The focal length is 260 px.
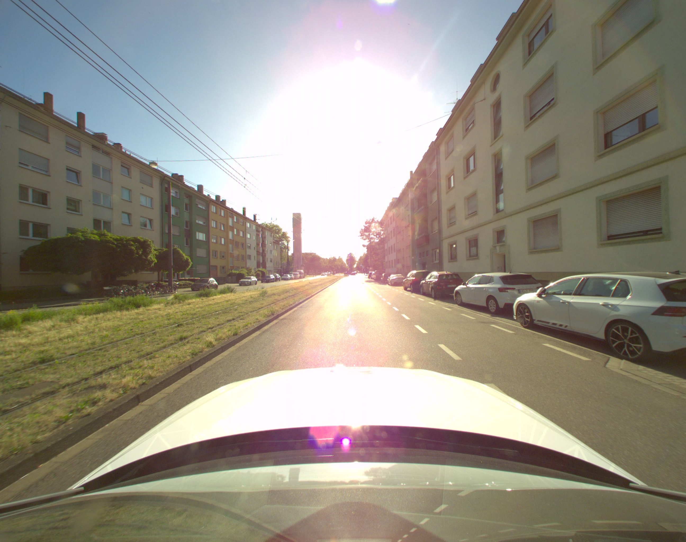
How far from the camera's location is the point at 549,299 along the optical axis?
20.1 ft

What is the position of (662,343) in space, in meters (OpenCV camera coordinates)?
(4.74, 1.10, 3.86)

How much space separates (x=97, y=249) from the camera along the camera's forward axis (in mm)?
20462

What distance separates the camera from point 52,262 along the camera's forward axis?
62.5 ft

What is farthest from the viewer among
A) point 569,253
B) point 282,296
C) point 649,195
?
point 282,296

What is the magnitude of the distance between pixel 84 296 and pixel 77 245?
397 centimetres

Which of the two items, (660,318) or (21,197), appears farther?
(21,197)

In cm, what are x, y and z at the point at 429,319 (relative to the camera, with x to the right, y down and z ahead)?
(276, 168, 867)

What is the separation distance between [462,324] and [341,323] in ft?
12.2

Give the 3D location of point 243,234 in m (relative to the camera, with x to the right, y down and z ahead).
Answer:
(-25.53, -8.48, 62.52)

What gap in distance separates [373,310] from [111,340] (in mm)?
8514

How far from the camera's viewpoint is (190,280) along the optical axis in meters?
35.2

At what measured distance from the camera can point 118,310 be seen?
10058 mm

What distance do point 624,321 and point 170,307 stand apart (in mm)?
15566

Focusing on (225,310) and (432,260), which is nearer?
(225,310)

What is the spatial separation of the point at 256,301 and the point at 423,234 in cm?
2286

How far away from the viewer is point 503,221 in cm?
1503

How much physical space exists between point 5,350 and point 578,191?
17489 mm

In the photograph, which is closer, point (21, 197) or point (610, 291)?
point (610, 291)

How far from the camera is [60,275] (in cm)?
2295

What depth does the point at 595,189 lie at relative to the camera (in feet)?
30.8

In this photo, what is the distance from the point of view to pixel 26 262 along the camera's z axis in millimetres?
18958

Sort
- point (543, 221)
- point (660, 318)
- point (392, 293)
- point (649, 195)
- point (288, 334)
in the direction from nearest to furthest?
point (660, 318), point (288, 334), point (649, 195), point (543, 221), point (392, 293)
